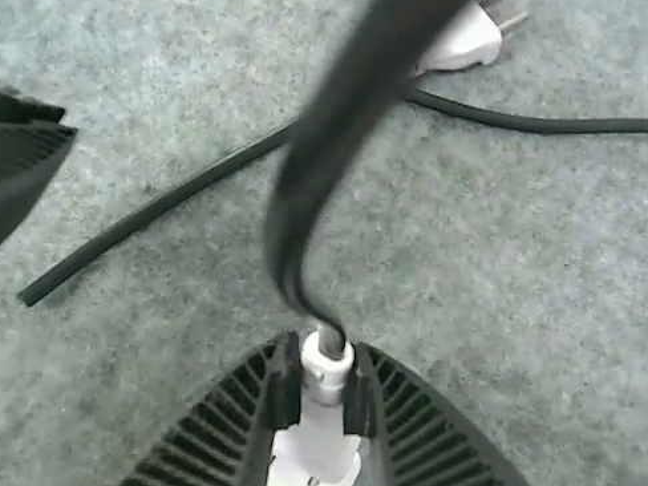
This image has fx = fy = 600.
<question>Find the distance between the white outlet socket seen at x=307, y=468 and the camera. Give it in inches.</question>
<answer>Somewhere near 5.5 inches.</answer>
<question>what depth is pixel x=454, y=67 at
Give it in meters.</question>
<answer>Approximately 0.197 meters.</answer>
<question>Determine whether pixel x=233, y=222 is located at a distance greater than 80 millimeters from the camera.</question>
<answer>Yep</answer>
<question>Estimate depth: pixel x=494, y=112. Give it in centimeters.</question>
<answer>I'd say 19.4 centimeters.</answer>
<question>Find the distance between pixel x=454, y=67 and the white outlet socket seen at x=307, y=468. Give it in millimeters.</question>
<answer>133 millimeters</answer>
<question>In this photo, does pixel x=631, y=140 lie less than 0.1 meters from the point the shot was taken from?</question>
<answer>Nope</answer>
